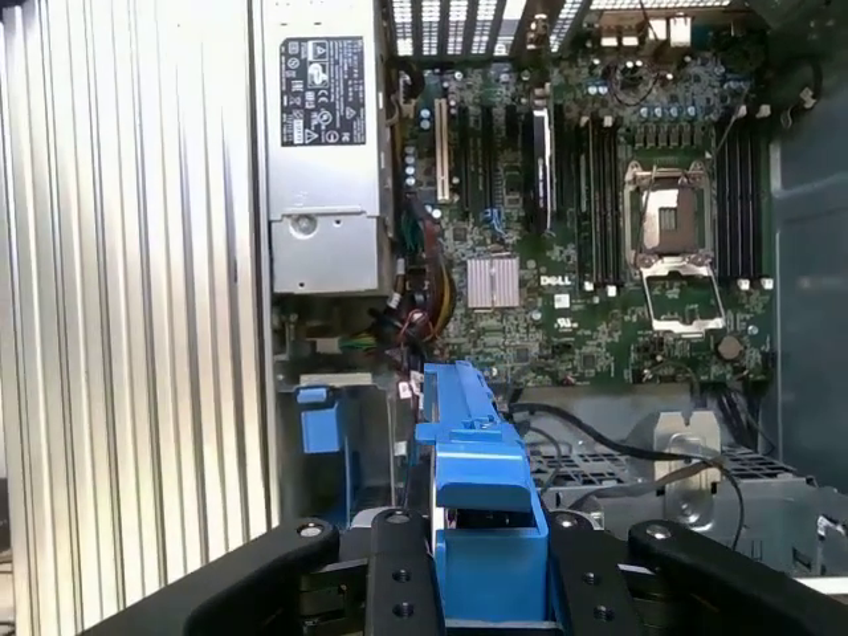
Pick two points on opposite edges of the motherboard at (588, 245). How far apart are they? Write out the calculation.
Actual span ≈ 29.1 cm
Edges: (584, 54), (592, 385)
Apparent span = sqrt((592 - 584)^2 + (385 - 54)^2) = 331 px
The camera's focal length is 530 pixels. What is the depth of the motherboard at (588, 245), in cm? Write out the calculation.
Depth = focal length * actual span / apparent span = 530 * 29.1 / 331 = 46.6 cm
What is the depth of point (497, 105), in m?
0.460
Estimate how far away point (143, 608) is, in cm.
8.1
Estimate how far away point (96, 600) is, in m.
0.493
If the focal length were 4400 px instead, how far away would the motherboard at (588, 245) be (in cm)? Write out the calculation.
Depth = focal length * actual span / apparent span = 4400 * 29.1 / 331 = 386.8 cm
